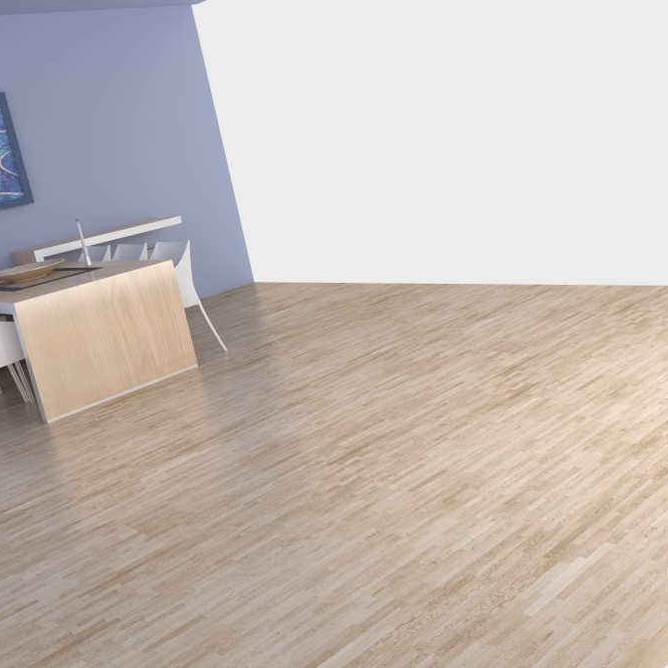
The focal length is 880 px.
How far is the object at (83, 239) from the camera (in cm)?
618.8
